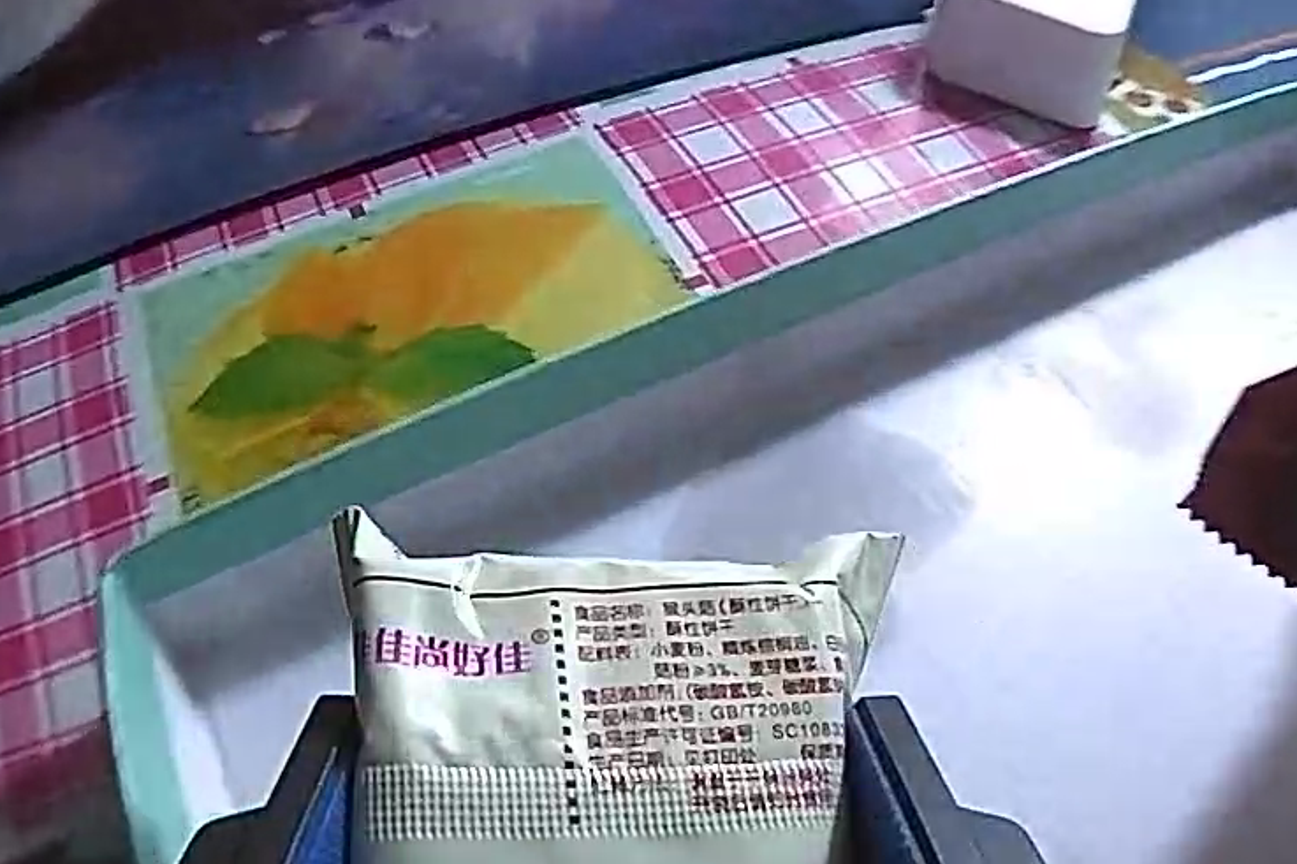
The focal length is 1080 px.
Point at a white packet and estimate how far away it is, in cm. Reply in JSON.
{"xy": [599, 805], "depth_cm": 10.4}
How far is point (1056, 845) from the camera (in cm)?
14.9
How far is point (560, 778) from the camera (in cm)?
10.5
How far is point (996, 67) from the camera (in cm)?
25.5
